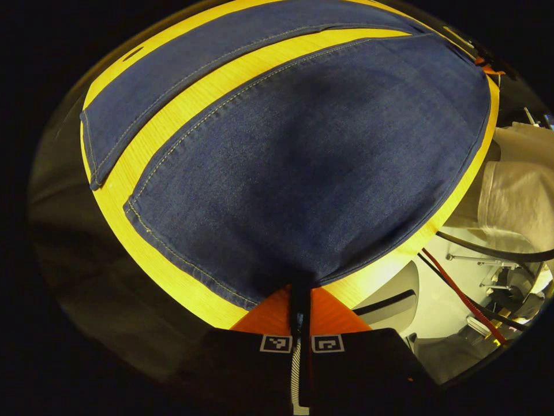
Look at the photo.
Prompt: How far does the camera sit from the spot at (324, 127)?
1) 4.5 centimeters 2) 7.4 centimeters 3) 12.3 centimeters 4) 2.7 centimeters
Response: 3

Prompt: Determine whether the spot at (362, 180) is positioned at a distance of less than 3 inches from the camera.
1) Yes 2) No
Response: 2

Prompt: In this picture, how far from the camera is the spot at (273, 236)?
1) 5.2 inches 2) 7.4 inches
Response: 1

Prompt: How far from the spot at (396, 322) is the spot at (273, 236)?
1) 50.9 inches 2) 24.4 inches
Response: 2

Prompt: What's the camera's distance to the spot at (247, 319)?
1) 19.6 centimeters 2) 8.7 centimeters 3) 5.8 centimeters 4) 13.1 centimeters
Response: 2

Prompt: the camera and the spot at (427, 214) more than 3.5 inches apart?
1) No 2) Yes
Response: 2

